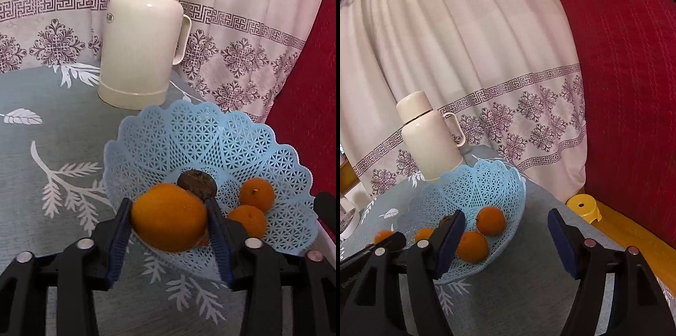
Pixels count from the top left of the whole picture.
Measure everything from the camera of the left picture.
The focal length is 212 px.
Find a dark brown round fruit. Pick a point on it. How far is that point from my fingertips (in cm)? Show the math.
Where the fingertips would meet: pixel (167, 205), depth: about 13.1 cm
Dark brown round fruit: pixel (197, 183), depth: about 20.5 cm
Forward = object depth - fingertip depth = 20.5 - 13.1 = 7.4 cm
Right of the fingertips: about 2.9 cm
Down from the fingertips: about -0.2 cm
Straight-line distance = sqrt(forward^2 + right^2 + down^2) = sqrt(7.4^2 + 2.9^2 + (-0.2)^2) = 8.0 cm
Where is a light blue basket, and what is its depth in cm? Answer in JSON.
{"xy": [204, 138], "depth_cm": 27.1}
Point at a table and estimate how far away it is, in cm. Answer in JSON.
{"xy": [32, 146], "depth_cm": 22.5}
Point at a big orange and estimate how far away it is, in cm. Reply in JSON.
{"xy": [169, 221], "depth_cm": 9.5}
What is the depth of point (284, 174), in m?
0.226
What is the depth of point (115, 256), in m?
0.076
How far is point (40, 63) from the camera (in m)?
0.437
